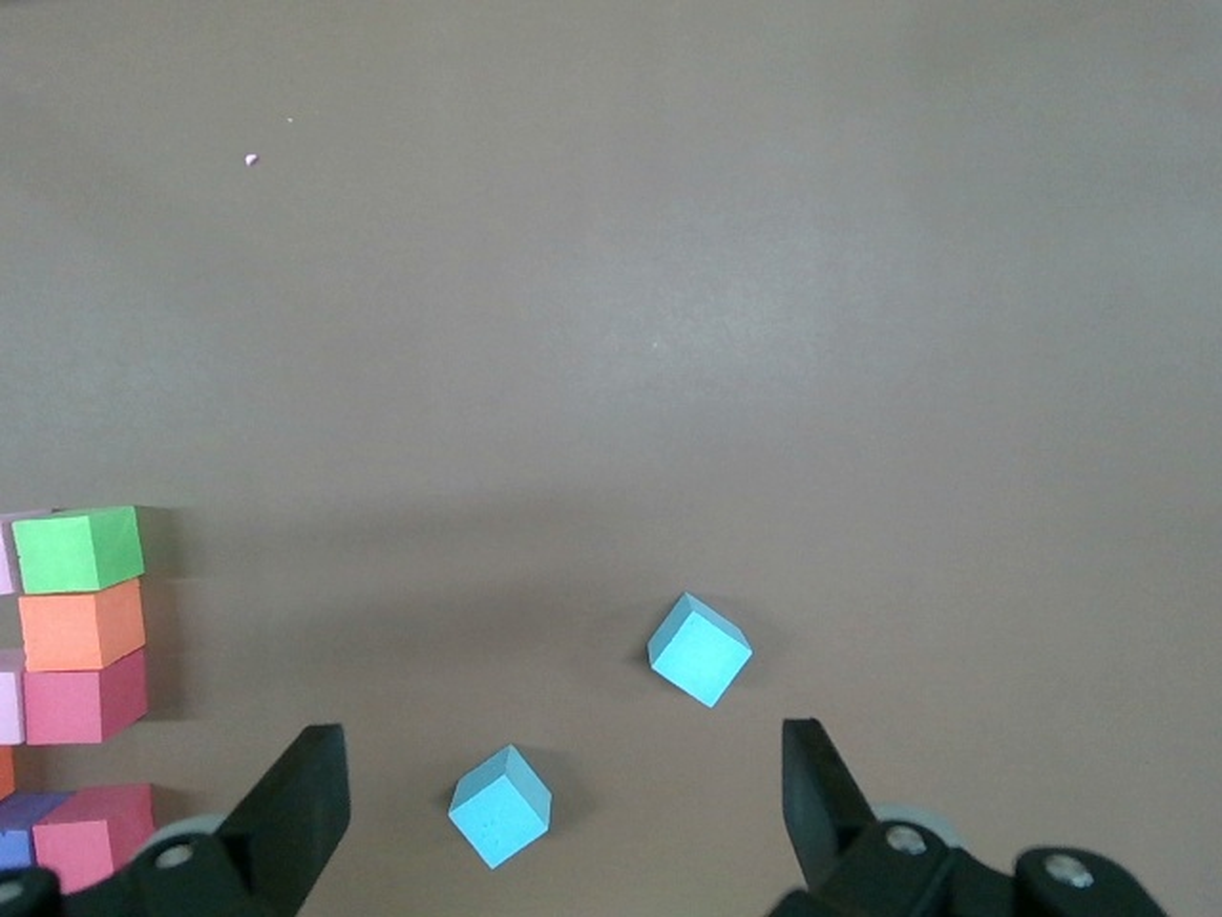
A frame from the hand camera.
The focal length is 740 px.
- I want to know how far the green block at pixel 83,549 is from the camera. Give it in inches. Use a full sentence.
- The distance between the lens and the green block at pixel 83,549 is 22 inches.
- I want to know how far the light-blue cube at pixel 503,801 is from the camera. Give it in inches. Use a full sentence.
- The distance between the lens and the light-blue cube at pixel 503,801 is 24 inches.
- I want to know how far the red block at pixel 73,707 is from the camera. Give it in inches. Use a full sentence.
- The distance between the lens and the red block at pixel 73,707 is 23 inches.
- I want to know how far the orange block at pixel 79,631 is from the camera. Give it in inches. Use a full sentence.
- The distance between the lens and the orange block at pixel 79,631 is 23 inches.
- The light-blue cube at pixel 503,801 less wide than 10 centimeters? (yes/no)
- yes
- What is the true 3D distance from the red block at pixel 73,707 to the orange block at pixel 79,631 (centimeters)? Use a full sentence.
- The distance of the red block at pixel 73,707 from the orange block at pixel 79,631 is about 6 centimeters.
